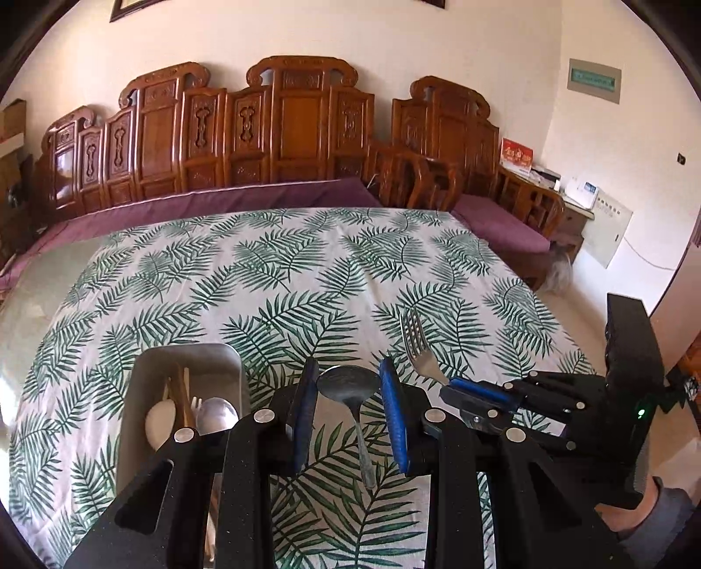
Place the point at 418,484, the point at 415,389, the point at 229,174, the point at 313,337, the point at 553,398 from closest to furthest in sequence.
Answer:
the point at 415,389 → the point at 553,398 → the point at 418,484 → the point at 313,337 → the point at 229,174

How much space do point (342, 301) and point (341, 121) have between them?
1.063 m

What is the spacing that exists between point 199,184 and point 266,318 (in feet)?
3.467

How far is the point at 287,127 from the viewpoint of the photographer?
40.07 inches

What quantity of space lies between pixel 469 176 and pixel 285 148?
3.279 ft

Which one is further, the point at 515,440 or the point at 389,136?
the point at 389,136

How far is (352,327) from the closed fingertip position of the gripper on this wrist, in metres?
0.218

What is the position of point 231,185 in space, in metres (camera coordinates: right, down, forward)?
(-0.546, -0.518, 1.080)

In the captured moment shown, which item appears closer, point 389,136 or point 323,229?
point 323,229

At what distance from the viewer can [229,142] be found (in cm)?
97.8

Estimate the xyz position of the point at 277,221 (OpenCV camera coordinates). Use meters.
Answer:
(-0.160, -0.168, 0.563)

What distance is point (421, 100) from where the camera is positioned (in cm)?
107.0

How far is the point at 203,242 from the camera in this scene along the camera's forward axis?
1.554 ft

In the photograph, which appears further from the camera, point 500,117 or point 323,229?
point 500,117

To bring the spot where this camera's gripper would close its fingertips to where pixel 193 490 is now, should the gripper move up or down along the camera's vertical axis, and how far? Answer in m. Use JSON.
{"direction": "down", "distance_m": 0.017}

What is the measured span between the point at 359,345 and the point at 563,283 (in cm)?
174.5

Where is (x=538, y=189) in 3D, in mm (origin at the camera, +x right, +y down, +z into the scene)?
(947, -546, 1032)

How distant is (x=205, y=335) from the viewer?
30.7 cm

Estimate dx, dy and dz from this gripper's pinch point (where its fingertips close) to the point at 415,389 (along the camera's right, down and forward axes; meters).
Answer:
(0.026, 0.001, -0.033)

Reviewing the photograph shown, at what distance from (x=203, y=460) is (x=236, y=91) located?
4.551 ft

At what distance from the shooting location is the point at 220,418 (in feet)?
0.654

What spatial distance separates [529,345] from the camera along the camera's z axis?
35.3cm

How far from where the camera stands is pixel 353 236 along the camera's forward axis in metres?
0.540

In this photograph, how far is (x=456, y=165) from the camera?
75.6 centimetres

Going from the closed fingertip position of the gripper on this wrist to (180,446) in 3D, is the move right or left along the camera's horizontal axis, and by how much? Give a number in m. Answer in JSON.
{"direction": "left", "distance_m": 0.050}

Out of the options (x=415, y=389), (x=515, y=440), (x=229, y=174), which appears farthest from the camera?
(x=229, y=174)

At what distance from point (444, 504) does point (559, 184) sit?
195.5 cm
